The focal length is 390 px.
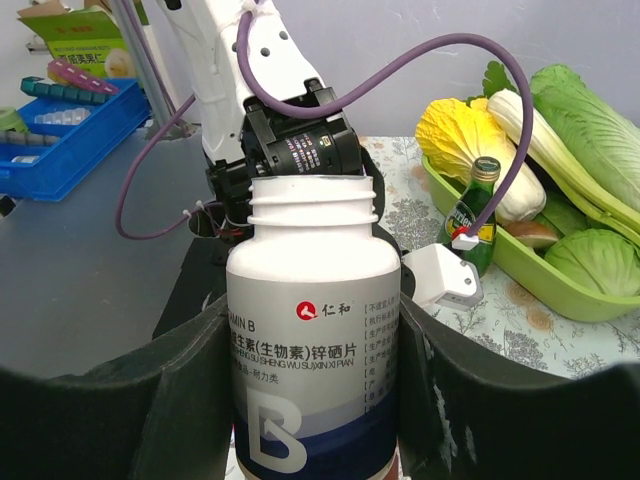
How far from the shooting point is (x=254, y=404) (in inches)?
3.98

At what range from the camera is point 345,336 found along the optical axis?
0.311 ft

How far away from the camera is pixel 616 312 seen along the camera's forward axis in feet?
1.369

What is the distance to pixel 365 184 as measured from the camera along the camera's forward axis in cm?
10.3

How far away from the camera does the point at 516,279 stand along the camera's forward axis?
50.3 cm

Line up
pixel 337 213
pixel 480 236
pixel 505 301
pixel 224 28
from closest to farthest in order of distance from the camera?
pixel 337 213 → pixel 224 28 → pixel 480 236 → pixel 505 301

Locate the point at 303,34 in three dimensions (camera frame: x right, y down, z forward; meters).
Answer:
(-0.031, -0.384, 0.713)

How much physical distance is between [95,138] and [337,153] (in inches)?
26.57

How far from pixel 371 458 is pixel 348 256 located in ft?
0.178

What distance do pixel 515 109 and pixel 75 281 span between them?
66.1 centimetres

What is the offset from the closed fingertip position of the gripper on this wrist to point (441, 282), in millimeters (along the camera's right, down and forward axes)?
(103, 13, 179)

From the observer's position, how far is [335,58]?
737 millimetres

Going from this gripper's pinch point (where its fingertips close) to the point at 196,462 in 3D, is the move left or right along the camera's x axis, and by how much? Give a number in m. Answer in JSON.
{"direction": "left", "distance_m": 0.026}

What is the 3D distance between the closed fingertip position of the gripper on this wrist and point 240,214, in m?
0.466

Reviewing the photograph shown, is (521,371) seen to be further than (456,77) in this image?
No

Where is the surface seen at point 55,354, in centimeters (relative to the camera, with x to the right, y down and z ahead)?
(-33.4, 13.9, 49.0)

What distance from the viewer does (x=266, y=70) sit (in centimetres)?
26.6

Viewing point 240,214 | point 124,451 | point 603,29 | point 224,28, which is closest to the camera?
point 124,451

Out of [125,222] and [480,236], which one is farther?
[125,222]

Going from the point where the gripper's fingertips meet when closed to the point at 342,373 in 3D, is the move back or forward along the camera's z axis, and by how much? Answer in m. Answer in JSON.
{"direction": "back", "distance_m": 0.053}

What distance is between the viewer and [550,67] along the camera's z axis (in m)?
0.526

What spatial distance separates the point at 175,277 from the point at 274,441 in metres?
0.506

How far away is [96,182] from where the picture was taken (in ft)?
2.422

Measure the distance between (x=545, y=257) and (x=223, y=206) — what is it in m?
0.443

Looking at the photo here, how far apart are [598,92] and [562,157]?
0.374 metres

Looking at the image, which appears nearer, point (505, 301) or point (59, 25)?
point (505, 301)

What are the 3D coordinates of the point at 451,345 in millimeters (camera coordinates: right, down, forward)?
(30, 23, 89)
